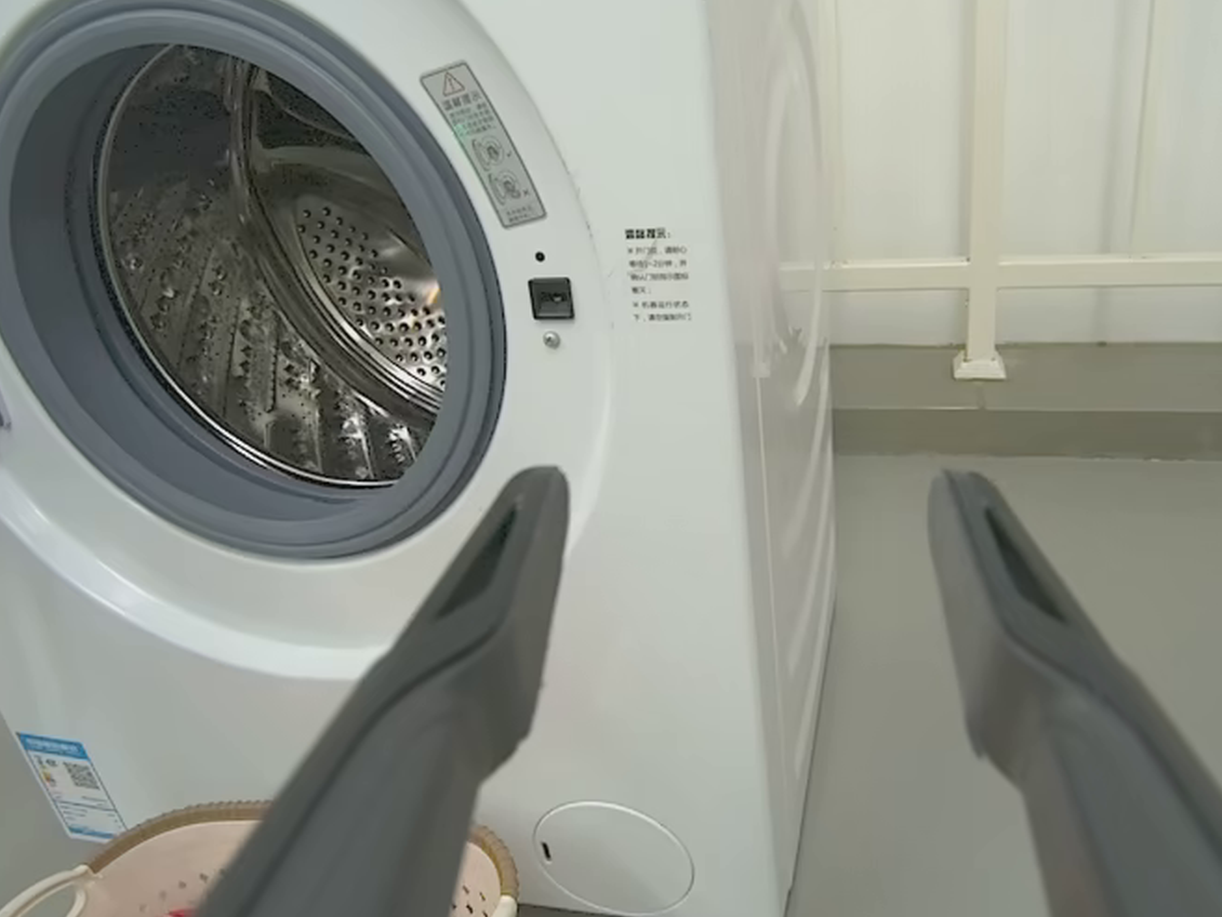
Q1. How much is the width of the grey rubber seal at pixel (x=268, y=512)? Give it in cm. Reply in plain English.
A1. 32.7 cm, roughly.

